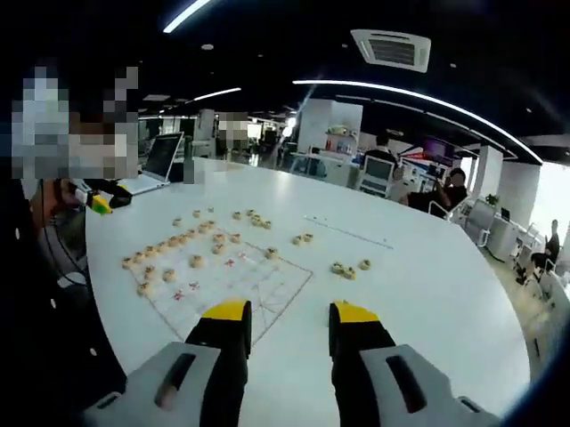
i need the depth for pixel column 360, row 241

47.8 centimetres

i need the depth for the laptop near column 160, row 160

74.4 centimetres

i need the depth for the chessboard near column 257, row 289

28.3 centimetres

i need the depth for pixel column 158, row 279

24.9 centimetres

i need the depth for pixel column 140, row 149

417.8 centimetres

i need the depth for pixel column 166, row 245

33.5 centimetres

